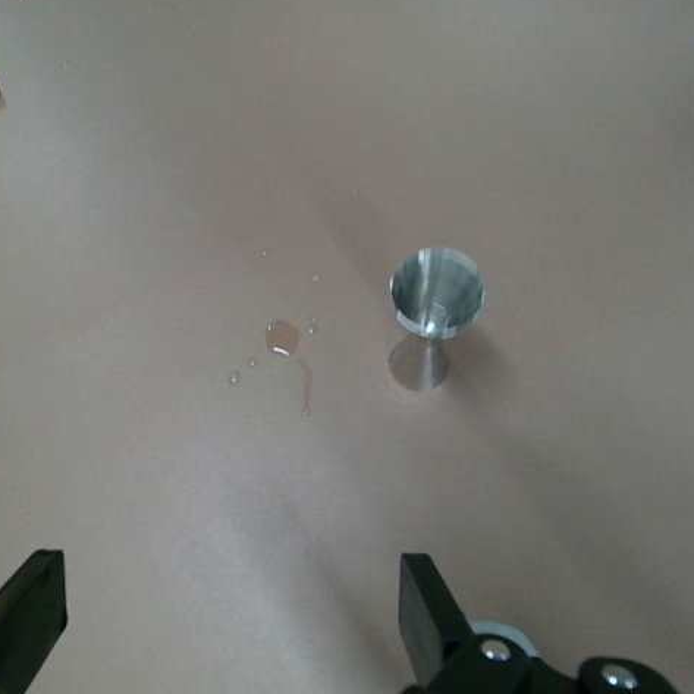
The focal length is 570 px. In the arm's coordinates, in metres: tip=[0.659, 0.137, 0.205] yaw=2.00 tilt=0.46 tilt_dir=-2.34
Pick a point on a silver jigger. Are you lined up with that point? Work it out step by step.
Silver jigger: pixel (446, 289)
Where the gripper would land: (316, 552)
Offset right in the picture ≈ 0.086 m
Offset up in the picture ≈ 0.133 m
Picture right, in the arm's axes = (cos(yaw), sin(yaw)) = (cos(2.00), sin(2.00)) = (-0.416, 0.909)
Picture up, in the arm's axes = (-sin(yaw), cos(yaw)) = (-0.909, -0.416)
Move = offset right * picture right + offset up * picture up = 0.086 * (-0.416, 0.909) + 0.133 * (-0.909, -0.416) = (-0.157, 0.023) m
New position = tip + move = (0.659, 0.137) + (-0.157, 0.023) = (0.502, 0.160) m
Distance to move = sqrt((-0.157)^2 + 0.023^2) = 0.159 m
Lined up (within 0.02 m)? 0.159 >= 0.02, so no
